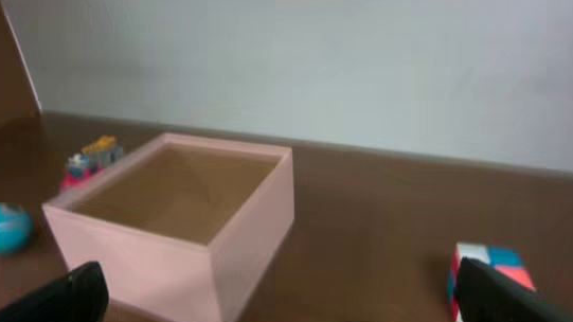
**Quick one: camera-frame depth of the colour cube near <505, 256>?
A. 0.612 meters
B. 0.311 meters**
B

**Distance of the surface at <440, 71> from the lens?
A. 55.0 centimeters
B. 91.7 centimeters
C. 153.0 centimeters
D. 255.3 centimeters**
A

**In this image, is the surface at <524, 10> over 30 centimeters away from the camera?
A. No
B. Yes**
B

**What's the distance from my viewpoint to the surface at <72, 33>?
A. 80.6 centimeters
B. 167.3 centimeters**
A

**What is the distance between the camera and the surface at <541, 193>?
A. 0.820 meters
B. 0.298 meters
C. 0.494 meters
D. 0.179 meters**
C

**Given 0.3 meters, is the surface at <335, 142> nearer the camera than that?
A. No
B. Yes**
A

